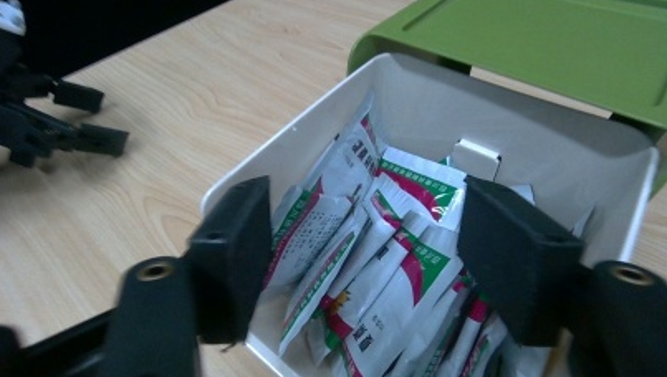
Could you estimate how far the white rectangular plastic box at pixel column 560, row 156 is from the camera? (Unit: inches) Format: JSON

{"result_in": 6.8}

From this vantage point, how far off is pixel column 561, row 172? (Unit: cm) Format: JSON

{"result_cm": 17.7}

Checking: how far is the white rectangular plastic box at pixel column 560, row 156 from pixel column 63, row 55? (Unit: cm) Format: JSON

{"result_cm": 68.2}

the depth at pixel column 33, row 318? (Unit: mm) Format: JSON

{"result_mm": 231}

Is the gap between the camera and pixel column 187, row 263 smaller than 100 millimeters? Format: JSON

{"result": true}

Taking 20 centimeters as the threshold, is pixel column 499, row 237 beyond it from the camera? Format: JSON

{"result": false}

